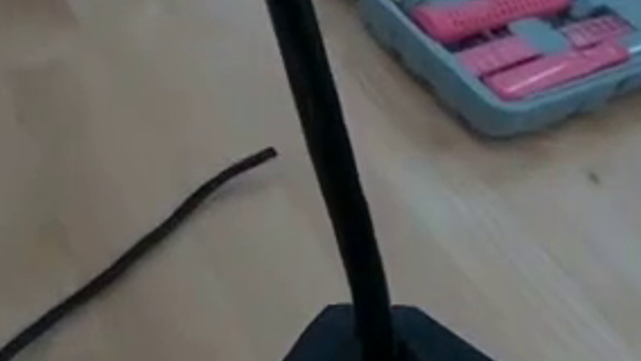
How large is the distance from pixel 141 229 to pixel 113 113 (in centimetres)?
6.6

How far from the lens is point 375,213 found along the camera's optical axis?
0.302m

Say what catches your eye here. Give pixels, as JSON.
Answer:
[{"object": "cord", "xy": [362, 262]}]

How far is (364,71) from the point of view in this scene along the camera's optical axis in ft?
1.211

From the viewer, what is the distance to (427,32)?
0.368 meters

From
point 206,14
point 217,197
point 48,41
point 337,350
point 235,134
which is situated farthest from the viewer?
point 206,14

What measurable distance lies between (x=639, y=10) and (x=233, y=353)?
31.4 centimetres

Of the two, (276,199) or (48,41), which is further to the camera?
(48,41)

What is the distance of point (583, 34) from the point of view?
39.0cm

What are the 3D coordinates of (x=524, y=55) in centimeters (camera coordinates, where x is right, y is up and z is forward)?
(10.1, 6.2, 36.6)

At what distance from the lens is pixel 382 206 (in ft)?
1.004

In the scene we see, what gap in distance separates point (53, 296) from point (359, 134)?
0.152 metres

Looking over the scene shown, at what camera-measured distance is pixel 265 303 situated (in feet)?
0.861

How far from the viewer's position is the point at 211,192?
0.294 meters

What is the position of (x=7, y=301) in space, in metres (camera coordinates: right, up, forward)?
(-0.107, -0.041, 0.245)

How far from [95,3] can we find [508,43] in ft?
0.688

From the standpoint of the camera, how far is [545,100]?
1.098ft

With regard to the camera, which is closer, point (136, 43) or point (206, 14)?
point (136, 43)
